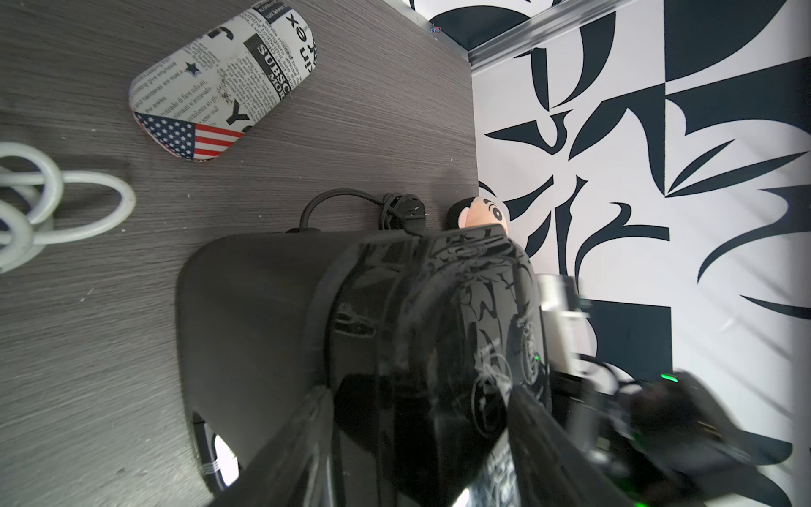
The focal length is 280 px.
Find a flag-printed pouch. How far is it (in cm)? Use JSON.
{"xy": [209, 90], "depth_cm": 20.5}
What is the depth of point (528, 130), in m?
0.57
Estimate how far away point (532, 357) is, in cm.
11.7
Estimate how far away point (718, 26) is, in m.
0.40
